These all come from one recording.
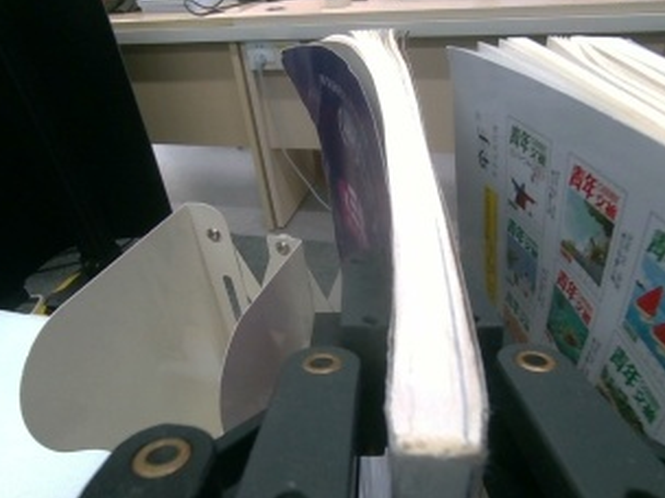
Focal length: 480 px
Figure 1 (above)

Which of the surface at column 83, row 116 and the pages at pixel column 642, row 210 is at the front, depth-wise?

pages at pixel column 642, row 210

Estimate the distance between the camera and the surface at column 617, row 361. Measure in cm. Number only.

11.9

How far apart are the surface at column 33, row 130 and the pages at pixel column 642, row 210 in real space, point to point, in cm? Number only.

148.1

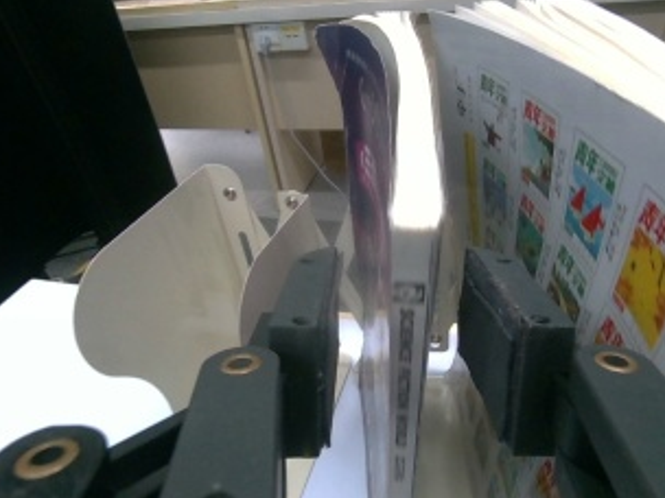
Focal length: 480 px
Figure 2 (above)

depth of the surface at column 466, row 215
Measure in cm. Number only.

24.6

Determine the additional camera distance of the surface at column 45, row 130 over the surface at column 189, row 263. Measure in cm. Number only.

101.1

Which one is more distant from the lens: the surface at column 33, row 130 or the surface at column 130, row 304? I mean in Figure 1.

surface at column 33, row 130

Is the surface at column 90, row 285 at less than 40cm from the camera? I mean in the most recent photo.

yes

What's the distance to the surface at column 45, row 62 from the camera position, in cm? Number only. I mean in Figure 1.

120.9

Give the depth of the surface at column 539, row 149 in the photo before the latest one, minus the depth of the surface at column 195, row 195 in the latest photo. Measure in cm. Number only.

-17.7

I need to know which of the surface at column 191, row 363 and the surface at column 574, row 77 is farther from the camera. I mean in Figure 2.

surface at column 191, row 363

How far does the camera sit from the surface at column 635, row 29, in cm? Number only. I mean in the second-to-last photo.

112.1

